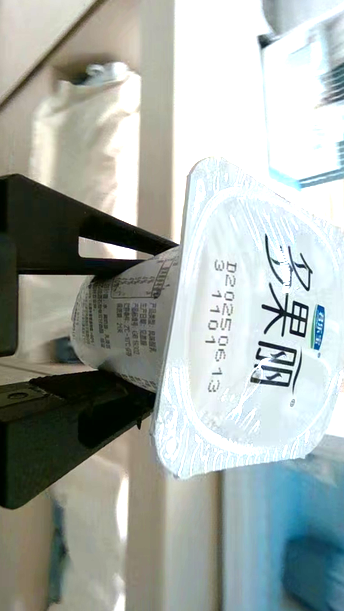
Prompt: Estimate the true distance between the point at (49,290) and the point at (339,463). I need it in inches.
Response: I'd say 28.1 inches.

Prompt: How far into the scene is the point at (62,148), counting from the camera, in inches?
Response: 37.4 inches from the camera.

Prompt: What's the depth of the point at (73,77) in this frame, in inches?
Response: Estimated at 38.9 inches.

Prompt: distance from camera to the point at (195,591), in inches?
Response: Its depth is about 22.3 inches.

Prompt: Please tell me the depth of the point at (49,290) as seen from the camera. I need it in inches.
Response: Around 35.0 inches.

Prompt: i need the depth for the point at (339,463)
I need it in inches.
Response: 24.1 inches.

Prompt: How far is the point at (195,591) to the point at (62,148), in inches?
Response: ~39.4 inches

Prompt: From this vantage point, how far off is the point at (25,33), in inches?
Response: I'd estimate 39.7 inches.

